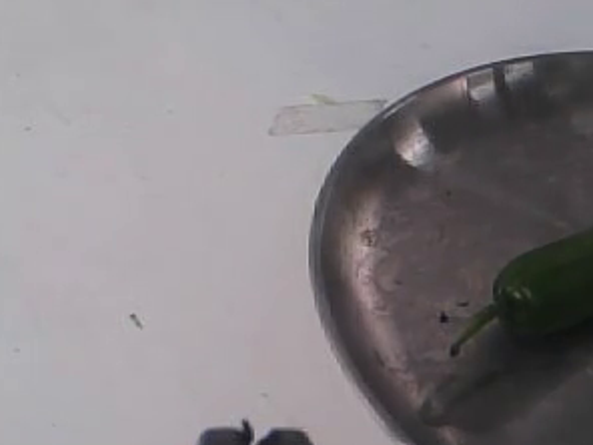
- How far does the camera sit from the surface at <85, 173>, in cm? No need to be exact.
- 36 cm
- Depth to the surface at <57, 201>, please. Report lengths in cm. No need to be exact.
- 35 cm
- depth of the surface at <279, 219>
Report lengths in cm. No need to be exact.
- 34 cm
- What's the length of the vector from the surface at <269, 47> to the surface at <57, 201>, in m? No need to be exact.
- 0.13 m
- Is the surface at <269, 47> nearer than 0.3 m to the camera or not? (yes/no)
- no
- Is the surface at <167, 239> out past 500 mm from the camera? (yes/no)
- no
